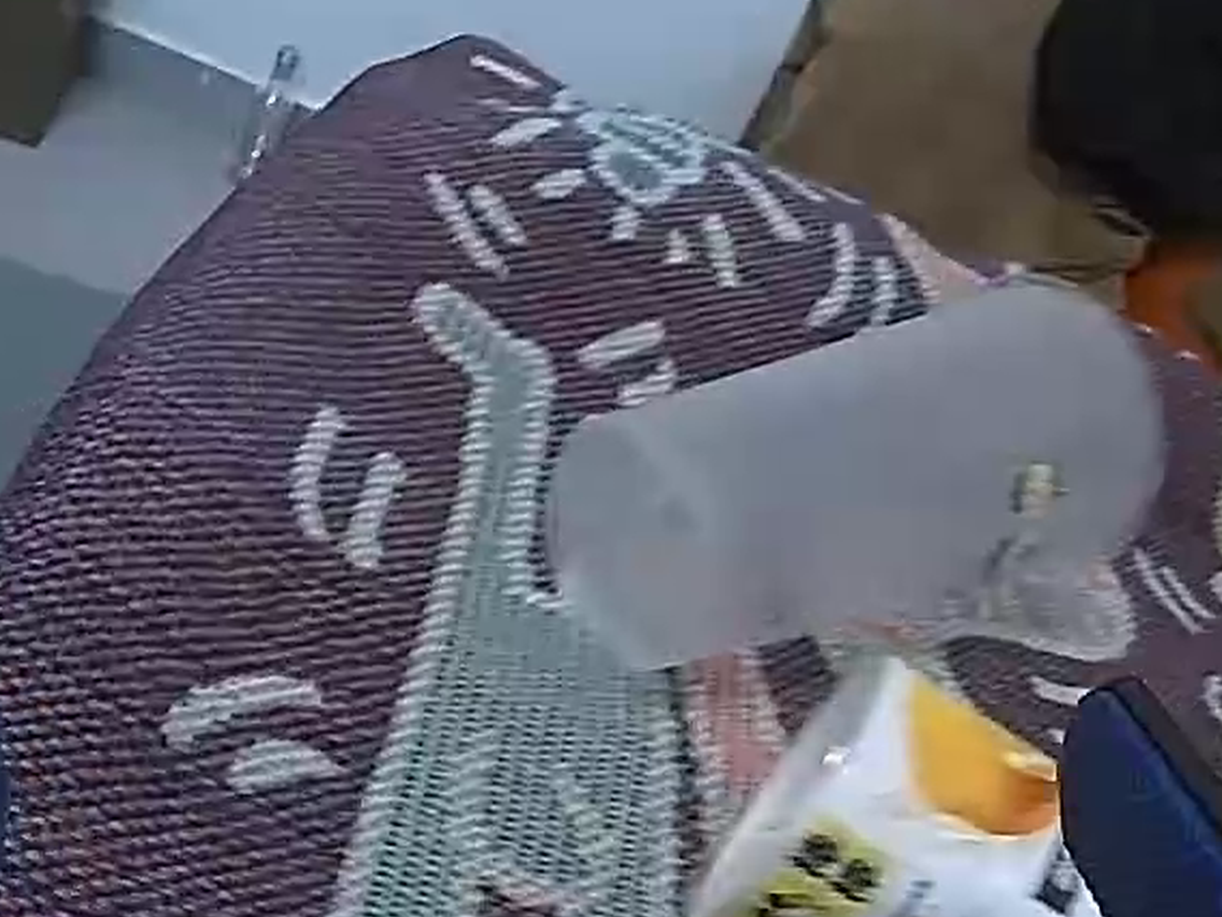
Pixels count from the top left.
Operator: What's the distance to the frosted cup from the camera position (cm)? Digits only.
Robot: 29.1
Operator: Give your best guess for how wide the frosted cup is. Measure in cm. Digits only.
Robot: 6.8
